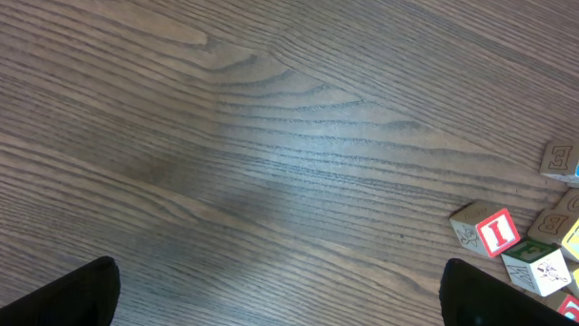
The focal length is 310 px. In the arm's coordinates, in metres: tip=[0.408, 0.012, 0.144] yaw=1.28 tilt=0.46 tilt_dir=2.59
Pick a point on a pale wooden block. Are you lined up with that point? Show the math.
Pale wooden block: at (482, 222)
Spot straight below the gripper: (248, 206)
Error right in the image: about 0.177 m
Error up in the image: about -0.009 m
Image right, in the arm's axes = (cos(yaw), sin(yaw)) = (cos(1.28), sin(1.28)) = (0.287, 0.958)
Image up, in the arm's axes = (-sin(yaw), cos(yaw)) = (-0.958, 0.287)
Move = error right * image right + error up * image up = 0.177 * (0.287, 0.958) + (-0.009) * (-0.958, 0.287) = (0.059, 0.167) m
New position = tip + move = (0.408, 0.012) + (0.059, 0.167) = (0.467, 0.179) m
Distance to move = sqrt(0.059^2 + 0.167^2) = 0.177 m
Lined up (within 0.02 m)? 0.177 >= 0.02, so no
